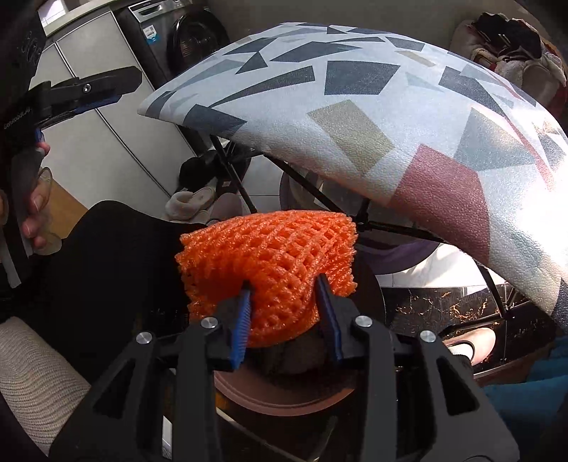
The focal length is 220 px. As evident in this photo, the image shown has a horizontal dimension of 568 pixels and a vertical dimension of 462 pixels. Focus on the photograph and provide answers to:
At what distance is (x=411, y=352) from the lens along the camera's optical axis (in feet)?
0.21

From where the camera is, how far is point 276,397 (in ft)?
0.76

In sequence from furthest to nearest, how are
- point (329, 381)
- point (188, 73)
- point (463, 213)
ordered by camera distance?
point (188, 73), point (329, 381), point (463, 213)

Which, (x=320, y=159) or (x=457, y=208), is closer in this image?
(x=457, y=208)

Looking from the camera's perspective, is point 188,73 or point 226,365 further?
point 188,73

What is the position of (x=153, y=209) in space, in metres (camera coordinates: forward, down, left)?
(0.750, -0.070, 0.515)

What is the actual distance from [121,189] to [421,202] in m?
0.80

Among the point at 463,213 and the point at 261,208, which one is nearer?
the point at 463,213

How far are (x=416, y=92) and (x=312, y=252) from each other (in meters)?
0.23

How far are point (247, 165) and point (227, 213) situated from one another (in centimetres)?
27.4

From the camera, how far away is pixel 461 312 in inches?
17.83

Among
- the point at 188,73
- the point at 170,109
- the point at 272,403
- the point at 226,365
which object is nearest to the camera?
the point at 226,365

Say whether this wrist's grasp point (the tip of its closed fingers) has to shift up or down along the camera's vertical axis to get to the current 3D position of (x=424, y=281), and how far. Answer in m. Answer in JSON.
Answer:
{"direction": "down", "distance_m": 0.122}

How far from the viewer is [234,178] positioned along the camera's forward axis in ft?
1.98

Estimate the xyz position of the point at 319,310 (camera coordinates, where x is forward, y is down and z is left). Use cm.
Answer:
(9.8, 3.9, -1.7)

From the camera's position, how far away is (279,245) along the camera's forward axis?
113 mm

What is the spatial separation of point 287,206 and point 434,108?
41.4 centimetres

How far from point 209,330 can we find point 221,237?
0.198 ft

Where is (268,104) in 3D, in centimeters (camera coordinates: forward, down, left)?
(20.7, -13.2, 1.6)

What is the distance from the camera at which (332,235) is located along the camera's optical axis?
0.429 ft

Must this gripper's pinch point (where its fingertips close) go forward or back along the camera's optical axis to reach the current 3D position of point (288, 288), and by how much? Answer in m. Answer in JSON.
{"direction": "back", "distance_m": 0.024}

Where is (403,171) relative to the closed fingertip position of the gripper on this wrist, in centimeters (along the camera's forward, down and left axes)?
(0.6, -7.6, -8.4)

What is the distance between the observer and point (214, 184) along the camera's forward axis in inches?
33.60

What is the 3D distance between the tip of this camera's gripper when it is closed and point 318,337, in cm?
26.9

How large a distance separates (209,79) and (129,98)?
20.36 inches

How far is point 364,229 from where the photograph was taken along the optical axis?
0.39 meters

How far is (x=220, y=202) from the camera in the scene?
74.0 cm
